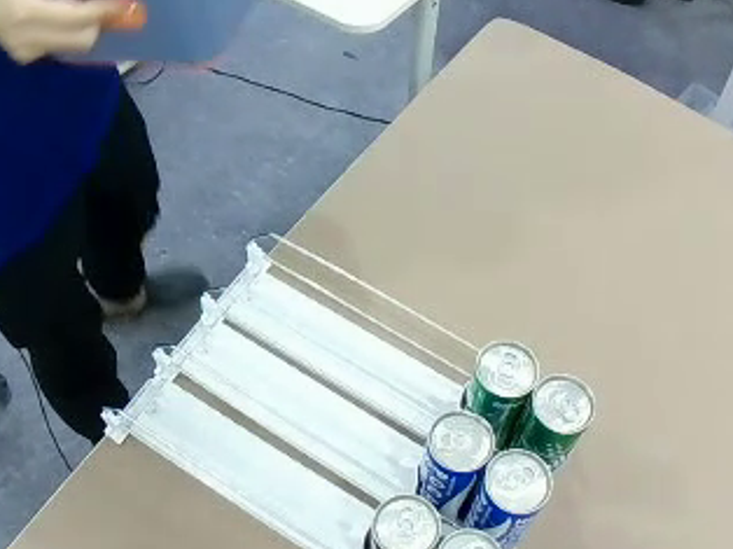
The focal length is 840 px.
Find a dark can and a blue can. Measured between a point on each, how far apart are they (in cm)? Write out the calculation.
Dark can: at (402, 536), depth ~ 61.7 cm
Blue can: at (461, 440), depth ~ 63.1 cm
Gap across the image ~ 8.3 cm
Depth gap = 63.1 - 61.7 = 1.4 cm
Distance = sqrt(gap across the image**2 + depth gap**2) = sqrt(8.3**2 + 1.4**2) = 8.4 cm
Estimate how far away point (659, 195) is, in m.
0.92
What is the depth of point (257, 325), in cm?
83.0
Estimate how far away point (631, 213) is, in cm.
90.3
